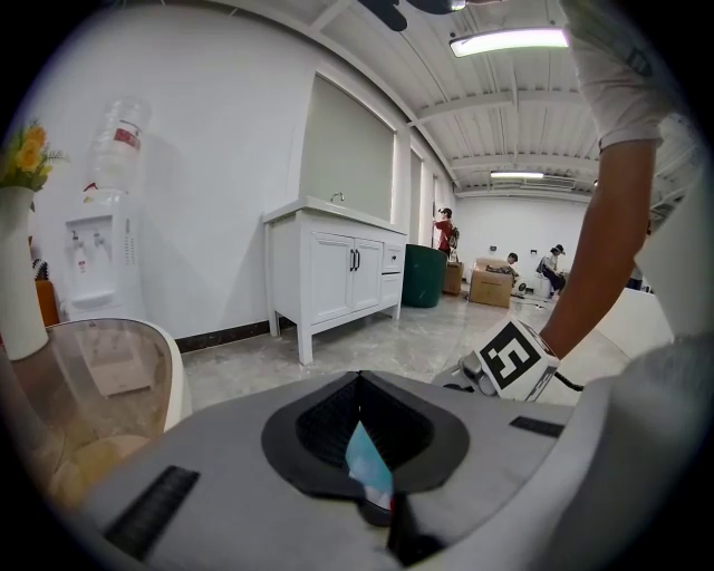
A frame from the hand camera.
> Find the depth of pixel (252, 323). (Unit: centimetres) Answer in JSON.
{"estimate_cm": 102.4}
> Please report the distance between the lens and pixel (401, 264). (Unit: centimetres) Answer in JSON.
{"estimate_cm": 139.6}
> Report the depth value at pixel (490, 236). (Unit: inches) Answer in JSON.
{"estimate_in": 153.5}
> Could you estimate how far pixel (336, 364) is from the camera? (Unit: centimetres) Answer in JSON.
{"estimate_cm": 83.5}
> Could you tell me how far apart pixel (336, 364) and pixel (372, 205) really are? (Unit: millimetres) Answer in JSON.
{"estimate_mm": 1763}
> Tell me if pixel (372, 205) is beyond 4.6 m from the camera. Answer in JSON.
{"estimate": false}
